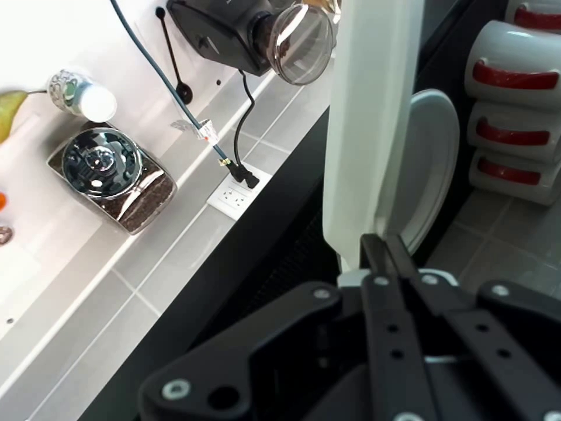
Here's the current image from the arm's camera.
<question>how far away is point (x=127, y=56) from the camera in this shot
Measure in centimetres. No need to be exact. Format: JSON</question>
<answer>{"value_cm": 89}</answer>
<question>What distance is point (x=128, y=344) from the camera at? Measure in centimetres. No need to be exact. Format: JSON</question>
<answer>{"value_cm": 82}</answer>
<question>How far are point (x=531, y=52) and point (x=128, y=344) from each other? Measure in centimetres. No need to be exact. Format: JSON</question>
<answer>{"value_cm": 79}</answer>
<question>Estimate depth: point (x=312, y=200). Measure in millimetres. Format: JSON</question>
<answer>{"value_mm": 369}</answer>
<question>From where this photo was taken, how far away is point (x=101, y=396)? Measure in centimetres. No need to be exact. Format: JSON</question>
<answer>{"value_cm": 35}</answer>
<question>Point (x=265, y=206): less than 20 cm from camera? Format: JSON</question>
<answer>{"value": false}</answer>
